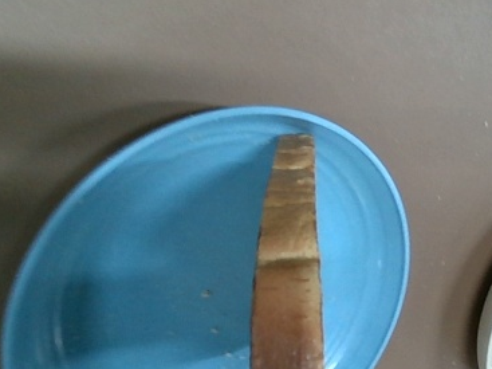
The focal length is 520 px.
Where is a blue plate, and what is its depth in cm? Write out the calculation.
Position in the image: (124, 353)
Endpoints: (1, 350), (406, 220)
Size in the image = √((406 - 1)² + (350 - 220)²) = 425 px
Actual size ≈ 19.1 cm
Distance = focal length · actual size / size in the image = 520 · 19.1 / 425 = 23.4 cm
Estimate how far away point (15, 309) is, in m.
0.193
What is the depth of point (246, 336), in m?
0.264
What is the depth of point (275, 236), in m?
0.146
